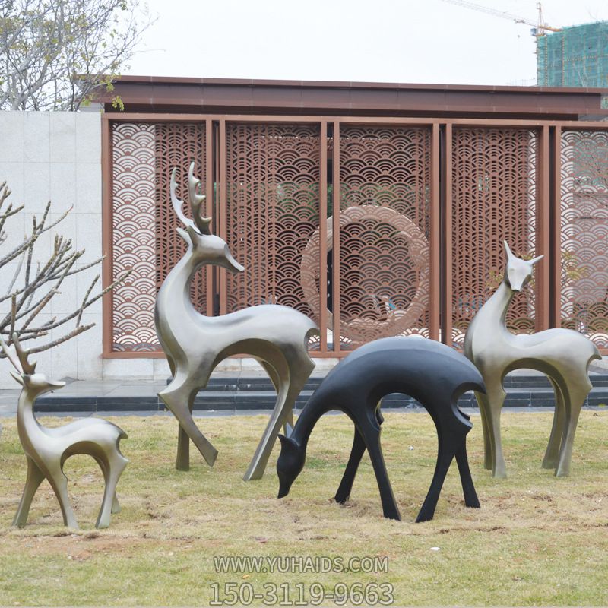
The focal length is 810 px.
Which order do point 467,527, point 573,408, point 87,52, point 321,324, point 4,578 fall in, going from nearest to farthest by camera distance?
point 4,578
point 467,527
point 573,408
point 321,324
point 87,52

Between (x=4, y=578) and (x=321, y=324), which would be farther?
(x=321, y=324)

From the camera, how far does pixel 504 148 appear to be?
441 inches

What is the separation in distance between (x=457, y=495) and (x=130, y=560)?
2.24m

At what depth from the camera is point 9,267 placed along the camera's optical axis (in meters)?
10.9

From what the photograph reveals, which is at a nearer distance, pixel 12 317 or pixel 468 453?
pixel 12 317

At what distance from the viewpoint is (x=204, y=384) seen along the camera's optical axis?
223 inches

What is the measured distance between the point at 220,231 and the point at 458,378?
6.69 meters

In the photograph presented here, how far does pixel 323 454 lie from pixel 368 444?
6.70 feet

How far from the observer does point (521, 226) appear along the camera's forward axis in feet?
36.7

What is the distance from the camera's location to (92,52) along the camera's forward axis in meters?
15.5

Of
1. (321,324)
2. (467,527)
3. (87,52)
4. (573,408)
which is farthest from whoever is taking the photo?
(87,52)

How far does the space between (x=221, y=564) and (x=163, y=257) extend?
7.30m

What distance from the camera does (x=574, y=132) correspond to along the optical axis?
11328 millimetres

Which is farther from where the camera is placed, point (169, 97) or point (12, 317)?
point (169, 97)

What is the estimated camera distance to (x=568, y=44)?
5400 cm

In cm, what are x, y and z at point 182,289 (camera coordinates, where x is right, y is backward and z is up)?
(-88, -583, 11)

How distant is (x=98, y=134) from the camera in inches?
423

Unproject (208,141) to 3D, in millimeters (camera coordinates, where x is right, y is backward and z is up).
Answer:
(-1264, -10734, 2150)

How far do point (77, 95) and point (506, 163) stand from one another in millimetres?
8979

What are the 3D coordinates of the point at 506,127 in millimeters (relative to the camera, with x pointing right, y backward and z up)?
(2785, -11141, 2430)

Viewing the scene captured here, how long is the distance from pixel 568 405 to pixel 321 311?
5.34 metres

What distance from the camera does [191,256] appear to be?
5941 mm
